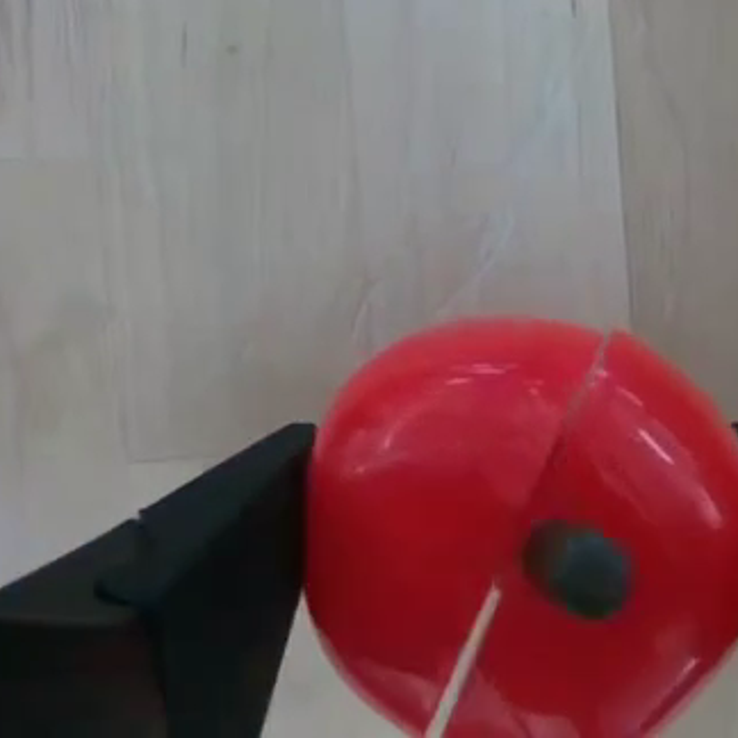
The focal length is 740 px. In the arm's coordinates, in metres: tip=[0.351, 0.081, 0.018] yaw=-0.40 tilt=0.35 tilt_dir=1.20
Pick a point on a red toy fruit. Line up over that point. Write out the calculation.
Red toy fruit: at (531, 468)
Spot straight below the gripper: (532, 464)
Offset right in the image ≈ -0.002 m
Offset up in the image ≈ 0.006 m
Image right, in the arm's axes = (cos(yaw), sin(yaw)) = (cos(-0.40), sin(-0.40)) = (0.921, -0.389)
Image up, in the arm's axes = (-sin(yaw), cos(yaw)) = (0.389, 0.921)
Move = offset right * image right + offset up * image up = -0.002 * (0.921, -0.389) + 0.006 * (0.389, 0.921) = (0.000, 0.006) m
Goal = tip + move = (0.351, 0.081) + (0.000, 0.006) = (0.351, 0.087) m
Distance to move = sqrt(0.000^2 + 0.006^2) = 0.006 m
Lined up already (within 0.02 m)? 0.006 < 0.02, so yes
